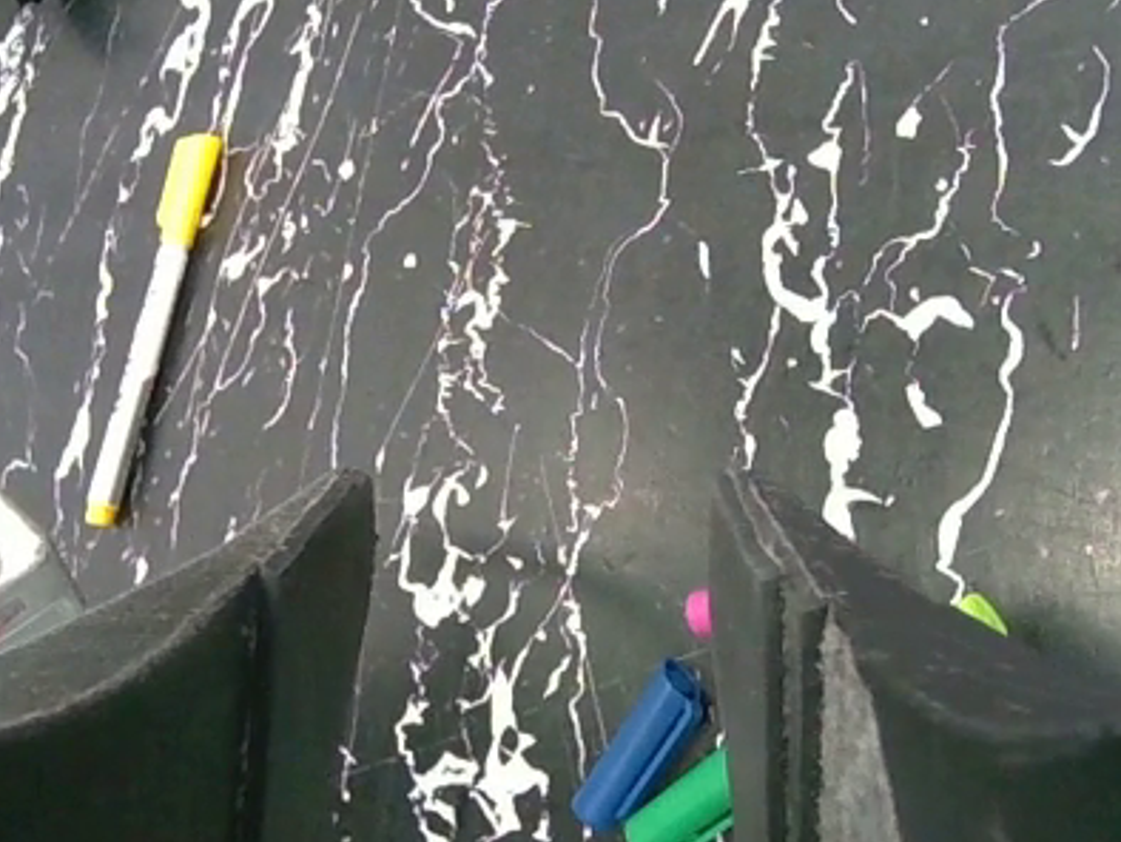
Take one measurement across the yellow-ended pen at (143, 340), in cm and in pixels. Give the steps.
True size ≈ 14.2 cm
Edges: (92, 524), (202, 136)
Apparent size = √((202 - 92)² + (524 - 136)²) = 403 px
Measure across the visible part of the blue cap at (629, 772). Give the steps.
True size ≈ 4.2 cm
Edges: (592, 829), (693, 677)
Apparent size = √((693 - 592)² + (829 - 677)²) = 182 px
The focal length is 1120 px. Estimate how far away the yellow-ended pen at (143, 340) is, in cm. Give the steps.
Depth = focal length · true size / apparent size = 1120 · 14.2 / 403 = 39.5 cm
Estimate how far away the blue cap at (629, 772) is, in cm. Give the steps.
Depth = focal length · true size / apparent size = 1120 · 4.2 / 182 = 25.8 cm
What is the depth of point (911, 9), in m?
0.27
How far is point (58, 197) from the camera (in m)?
0.47
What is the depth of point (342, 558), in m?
0.12
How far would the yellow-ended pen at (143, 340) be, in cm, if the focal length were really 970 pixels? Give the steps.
Depth = focal length · true size / apparent size = 970 · 14.2 / 403 = 34.2 cm
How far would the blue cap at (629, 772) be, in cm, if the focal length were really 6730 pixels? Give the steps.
Depth = focal length · true size / apparent size = 6730 · 4.2 / 182 = 155.3 cm
